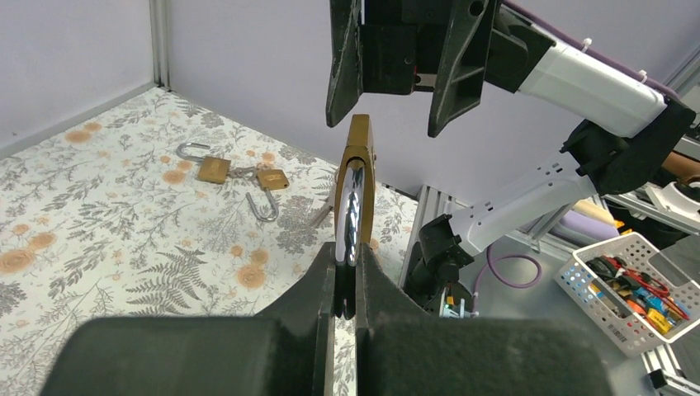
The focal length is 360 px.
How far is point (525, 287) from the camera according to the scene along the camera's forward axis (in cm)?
74.0

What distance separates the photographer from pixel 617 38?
60.6 cm

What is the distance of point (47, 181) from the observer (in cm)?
58.5

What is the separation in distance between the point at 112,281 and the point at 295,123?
539 millimetres

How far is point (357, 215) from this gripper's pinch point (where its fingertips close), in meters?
0.023

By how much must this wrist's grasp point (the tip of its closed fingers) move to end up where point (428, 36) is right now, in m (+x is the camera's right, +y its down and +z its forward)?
(0.058, -0.138, 0.106)

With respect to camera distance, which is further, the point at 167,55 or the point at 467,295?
the point at 167,55

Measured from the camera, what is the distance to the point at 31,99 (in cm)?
63.3

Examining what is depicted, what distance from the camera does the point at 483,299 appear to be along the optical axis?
0.680m

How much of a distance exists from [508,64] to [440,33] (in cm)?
10.6

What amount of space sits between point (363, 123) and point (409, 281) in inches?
20.07

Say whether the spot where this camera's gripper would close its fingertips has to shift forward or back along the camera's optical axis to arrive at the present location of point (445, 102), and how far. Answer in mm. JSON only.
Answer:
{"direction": "forward", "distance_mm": 55}

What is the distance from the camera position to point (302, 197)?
74.0 centimetres

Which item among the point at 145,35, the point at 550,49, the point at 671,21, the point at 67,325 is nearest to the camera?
the point at 550,49

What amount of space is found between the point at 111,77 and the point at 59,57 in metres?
0.135

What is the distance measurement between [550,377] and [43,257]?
0.649 metres

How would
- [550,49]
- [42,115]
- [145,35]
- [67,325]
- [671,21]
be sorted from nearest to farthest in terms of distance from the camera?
[550,49], [67,325], [671,21], [42,115], [145,35]

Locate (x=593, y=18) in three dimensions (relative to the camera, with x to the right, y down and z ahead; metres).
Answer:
(0.412, -0.313, 0.598)

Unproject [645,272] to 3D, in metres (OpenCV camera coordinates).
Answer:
(0.708, 0.170, 0.844)

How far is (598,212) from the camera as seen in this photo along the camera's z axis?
968 mm

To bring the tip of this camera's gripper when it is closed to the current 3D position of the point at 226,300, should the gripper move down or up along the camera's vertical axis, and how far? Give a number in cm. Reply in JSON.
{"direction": "down", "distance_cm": 12.9}

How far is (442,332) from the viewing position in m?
0.034

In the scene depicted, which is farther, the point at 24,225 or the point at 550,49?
the point at 24,225

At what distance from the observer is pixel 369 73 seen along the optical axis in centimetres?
27.3

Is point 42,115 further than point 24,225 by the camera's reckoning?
Yes

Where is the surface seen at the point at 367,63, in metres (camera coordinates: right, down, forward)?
(0.012, -0.105, 0.269)

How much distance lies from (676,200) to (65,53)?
1704mm
